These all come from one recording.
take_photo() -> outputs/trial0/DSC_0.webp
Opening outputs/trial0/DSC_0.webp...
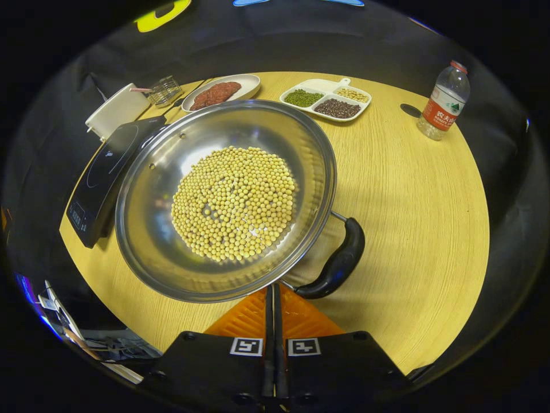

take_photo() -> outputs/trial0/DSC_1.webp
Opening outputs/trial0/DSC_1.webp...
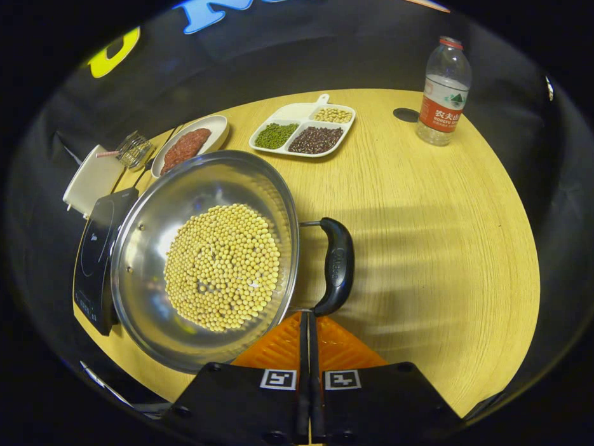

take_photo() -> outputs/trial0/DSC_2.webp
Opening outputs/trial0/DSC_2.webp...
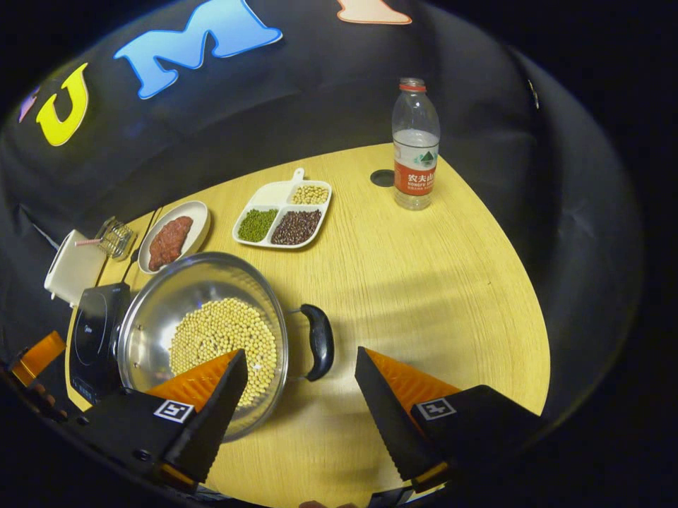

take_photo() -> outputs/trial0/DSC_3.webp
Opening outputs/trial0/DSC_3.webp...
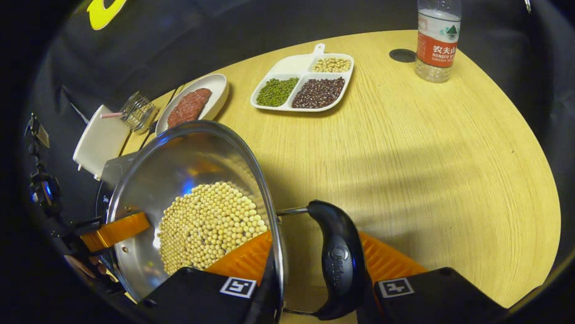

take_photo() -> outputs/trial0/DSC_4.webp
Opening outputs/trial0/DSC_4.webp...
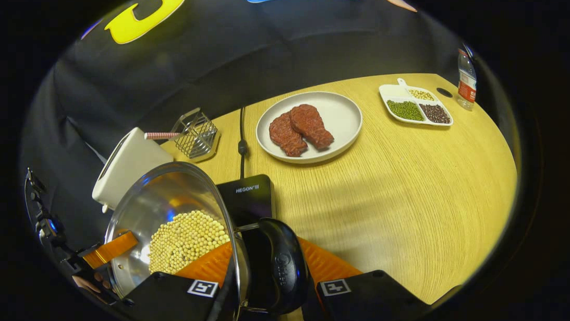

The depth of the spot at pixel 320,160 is 24.7 centimeters.
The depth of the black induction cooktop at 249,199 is 19.6 centimeters.
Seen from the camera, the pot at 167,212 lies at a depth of 19.1 centimeters.
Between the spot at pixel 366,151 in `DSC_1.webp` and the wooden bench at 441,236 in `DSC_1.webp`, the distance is 17.2 centimeters.
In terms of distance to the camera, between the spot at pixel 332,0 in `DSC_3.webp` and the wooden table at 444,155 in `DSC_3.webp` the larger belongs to the spot at pixel 332,0 in `DSC_3.webp`.
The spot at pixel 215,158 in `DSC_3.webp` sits 19.9 centimeters from the camera.
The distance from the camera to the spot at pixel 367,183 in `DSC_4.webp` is 21.6 centimeters.
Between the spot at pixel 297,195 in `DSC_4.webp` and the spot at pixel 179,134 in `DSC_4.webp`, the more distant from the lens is the spot at pixel 179,134 in `DSC_4.webp`.
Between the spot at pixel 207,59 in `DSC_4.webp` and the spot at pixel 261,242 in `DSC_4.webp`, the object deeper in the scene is the spot at pixel 207,59 in `DSC_4.webp`.
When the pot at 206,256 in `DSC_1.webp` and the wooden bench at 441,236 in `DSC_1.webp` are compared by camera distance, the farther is the pot.
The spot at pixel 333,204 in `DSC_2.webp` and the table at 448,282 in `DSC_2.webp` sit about 23.6 centimeters from each other.
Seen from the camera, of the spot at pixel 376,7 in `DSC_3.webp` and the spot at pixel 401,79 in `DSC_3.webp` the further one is the spot at pixel 376,7 in `DSC_3.webp`.
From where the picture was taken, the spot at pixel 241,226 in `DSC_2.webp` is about 37.6 centimeters away.
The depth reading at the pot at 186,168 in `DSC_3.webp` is 22.2 centimeters.
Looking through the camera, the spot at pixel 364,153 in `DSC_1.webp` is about 27.0 centimeters away.
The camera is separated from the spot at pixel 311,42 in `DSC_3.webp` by 41.4 centimeters.
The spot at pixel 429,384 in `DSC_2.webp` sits 9.1 centimeters from the camera.
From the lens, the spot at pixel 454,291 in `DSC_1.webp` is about 15.4 centimeters away.
